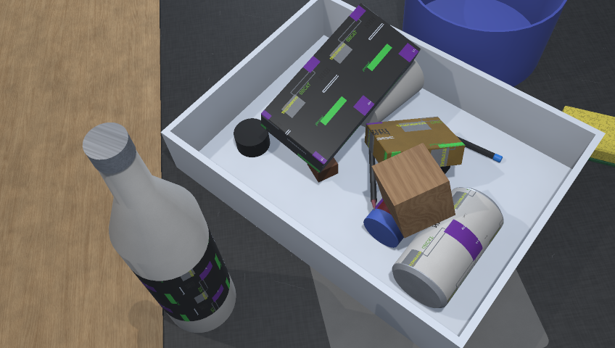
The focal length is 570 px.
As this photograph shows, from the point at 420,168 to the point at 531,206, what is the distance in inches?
7.19

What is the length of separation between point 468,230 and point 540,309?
12.1 centimetres

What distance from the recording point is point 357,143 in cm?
72.1

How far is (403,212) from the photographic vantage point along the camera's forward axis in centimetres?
55.8

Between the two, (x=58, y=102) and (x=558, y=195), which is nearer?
(x=558, y=195)

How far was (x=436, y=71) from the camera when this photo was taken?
722mm

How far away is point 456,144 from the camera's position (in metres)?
0.625

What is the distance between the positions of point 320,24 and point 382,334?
1.438 feet

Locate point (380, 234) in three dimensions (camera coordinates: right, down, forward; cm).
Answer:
(8.1, 6.7, 63.0)

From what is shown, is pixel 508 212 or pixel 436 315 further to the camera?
pixel 508 212

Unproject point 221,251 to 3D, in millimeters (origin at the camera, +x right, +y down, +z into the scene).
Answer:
(-99, 89, 655)

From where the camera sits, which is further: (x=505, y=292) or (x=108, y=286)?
(x=108, y=286)

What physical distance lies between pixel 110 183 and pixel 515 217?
46.2 cm

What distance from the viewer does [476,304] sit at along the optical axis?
602mm

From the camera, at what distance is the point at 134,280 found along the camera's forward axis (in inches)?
51.45

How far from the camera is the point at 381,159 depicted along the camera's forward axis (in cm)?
62.6

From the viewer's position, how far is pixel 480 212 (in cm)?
58.8
